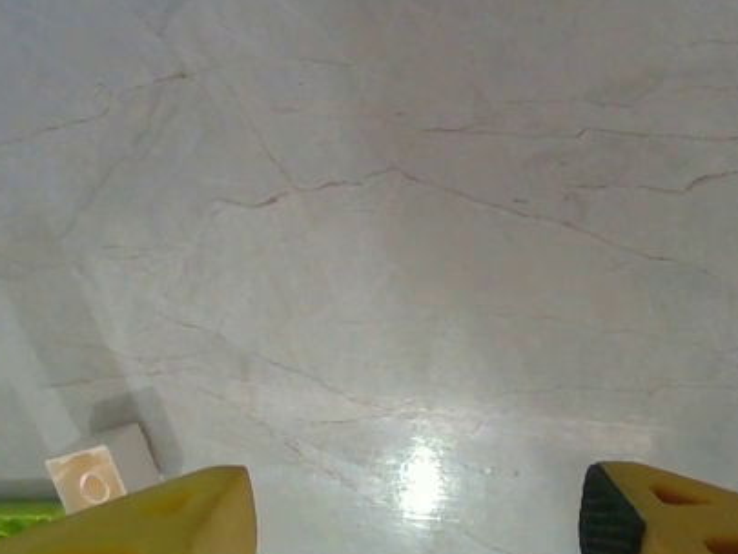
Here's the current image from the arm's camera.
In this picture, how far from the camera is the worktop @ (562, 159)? 213 mm
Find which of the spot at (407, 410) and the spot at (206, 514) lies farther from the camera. the spot at (407, 410)
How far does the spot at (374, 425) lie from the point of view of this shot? 257 mm
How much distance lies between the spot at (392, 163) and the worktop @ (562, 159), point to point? 54 mm
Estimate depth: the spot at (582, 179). 213 mm
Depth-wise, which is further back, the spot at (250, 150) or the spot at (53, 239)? the spot at (53, 239)
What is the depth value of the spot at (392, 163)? 232 mm
